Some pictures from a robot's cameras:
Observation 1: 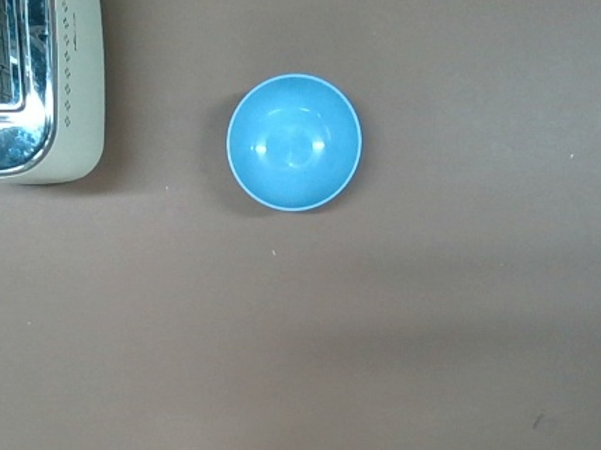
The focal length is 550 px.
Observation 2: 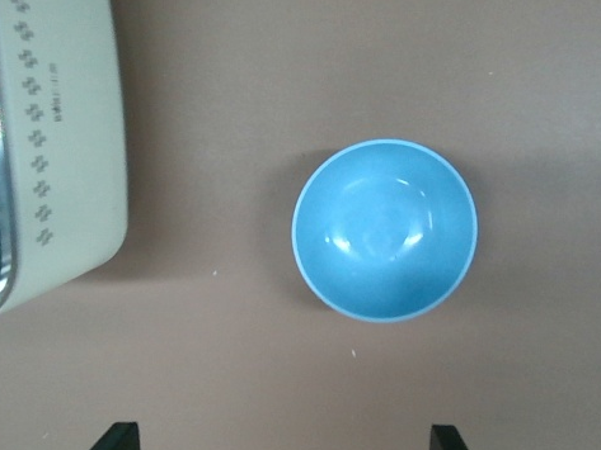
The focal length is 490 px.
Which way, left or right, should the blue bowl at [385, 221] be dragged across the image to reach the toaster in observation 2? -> left
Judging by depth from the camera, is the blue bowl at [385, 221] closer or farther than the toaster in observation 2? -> farther
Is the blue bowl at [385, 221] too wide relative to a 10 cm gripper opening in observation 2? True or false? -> True.
